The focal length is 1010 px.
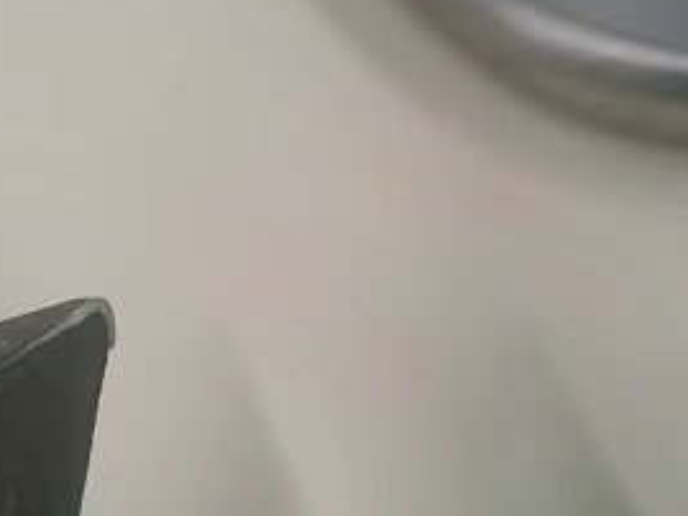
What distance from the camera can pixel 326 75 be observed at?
0.162m

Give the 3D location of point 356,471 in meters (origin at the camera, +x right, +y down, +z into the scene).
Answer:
(0.002, 0.027, 0.130)

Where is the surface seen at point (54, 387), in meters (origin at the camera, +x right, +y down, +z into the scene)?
(-0.025, 0.011, 0.087)

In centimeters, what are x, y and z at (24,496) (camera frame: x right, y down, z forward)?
(-2.4, 1.8, 7.8)

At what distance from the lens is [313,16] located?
0.169 m

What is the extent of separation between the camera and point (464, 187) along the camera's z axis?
14.9 centimetres

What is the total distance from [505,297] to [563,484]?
0.027 meters

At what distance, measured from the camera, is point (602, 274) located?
14.0 centimetres

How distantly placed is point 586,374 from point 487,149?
39 millimetres

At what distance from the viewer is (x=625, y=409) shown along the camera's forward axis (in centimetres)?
13.1

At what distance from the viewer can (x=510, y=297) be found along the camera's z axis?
0.140 metres

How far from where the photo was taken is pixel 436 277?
0.142 metres

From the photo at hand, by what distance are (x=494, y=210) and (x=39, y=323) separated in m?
0.076

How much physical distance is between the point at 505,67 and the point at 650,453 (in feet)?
0.206

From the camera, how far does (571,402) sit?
13.2 cm

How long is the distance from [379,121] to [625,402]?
57 mm

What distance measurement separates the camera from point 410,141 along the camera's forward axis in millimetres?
154

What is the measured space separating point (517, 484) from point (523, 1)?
0.068m
